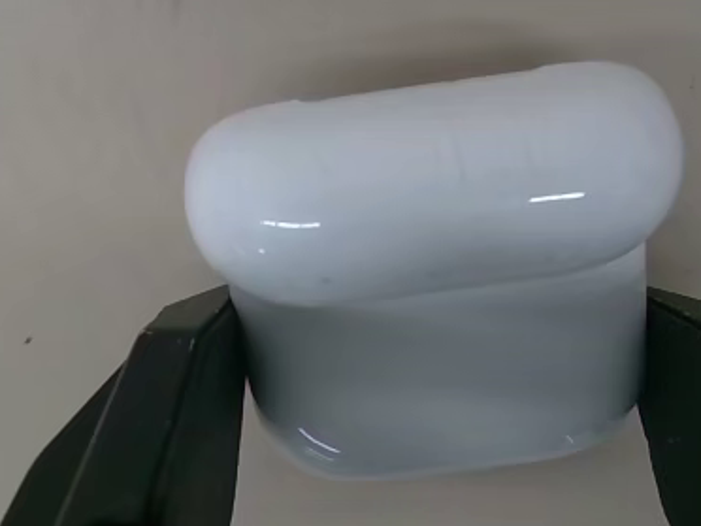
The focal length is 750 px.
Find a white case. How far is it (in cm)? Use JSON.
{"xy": [438, 287], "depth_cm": 7.9}
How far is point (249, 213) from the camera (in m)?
0.073
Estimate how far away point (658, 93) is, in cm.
7.8
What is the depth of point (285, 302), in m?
0.081
